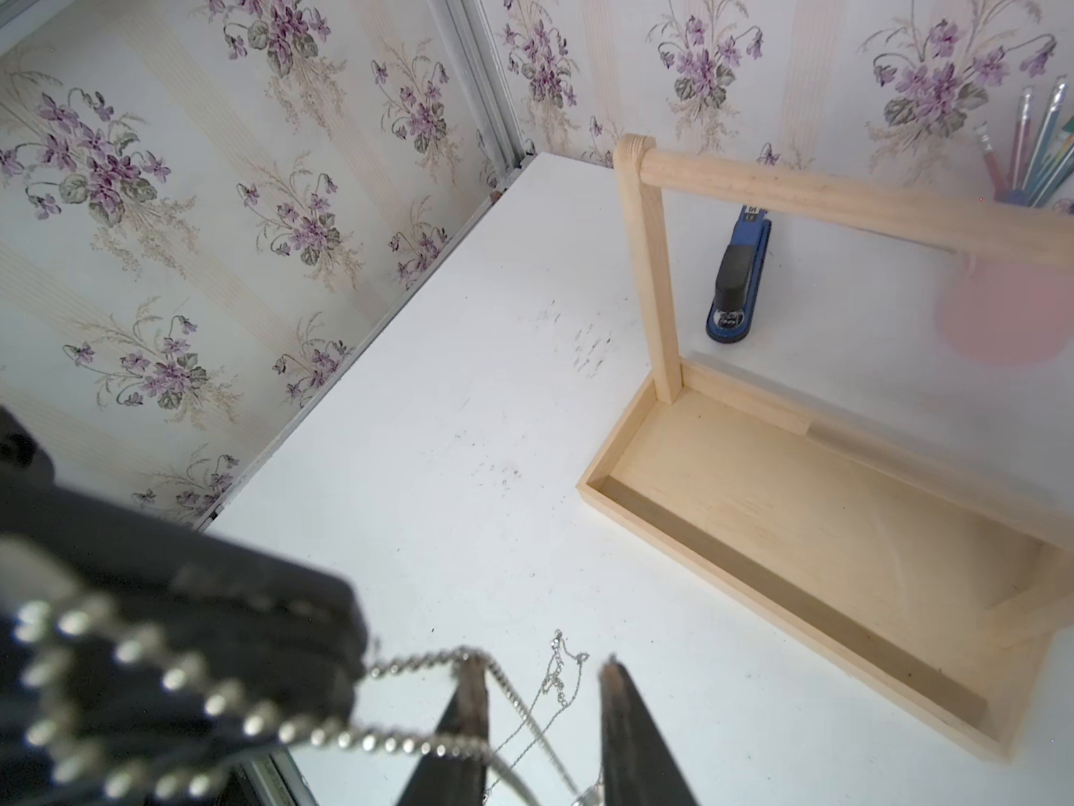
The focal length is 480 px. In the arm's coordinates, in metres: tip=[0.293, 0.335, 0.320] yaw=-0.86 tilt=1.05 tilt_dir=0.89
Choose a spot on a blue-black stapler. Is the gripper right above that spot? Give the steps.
Blue-black stapler: at (741, 265)
Spot straight below the gripper: (537, 689)
Offset right in the image ≈ 0.120 m
Offset up in the image ≈ 0.344 m
Image right, in the arm's axes = (cos(yaw), sin(yaw)) = (cos(-0.86), sin(-0.86)) = (0.652, -0.758)
Image up, in the arm's axes = (-sin(yaw), cos(yaw)) = (0.758, 0.652)
Move = offset right · image right + offset up · image up = 0.120 · (0.652, -0.758) + 0.344 · (0.758, 0.652) = (0.339, 0.133) m
New position = tip + move = (0.293, 0.335) + (0.339, 0.133) = (0.632, 0.468) m
Distance to move = √(0.339² + 0.133²) = 0.364 m
Lined up (within 0.02 m)? 0.364 ≥ 0.02, so no
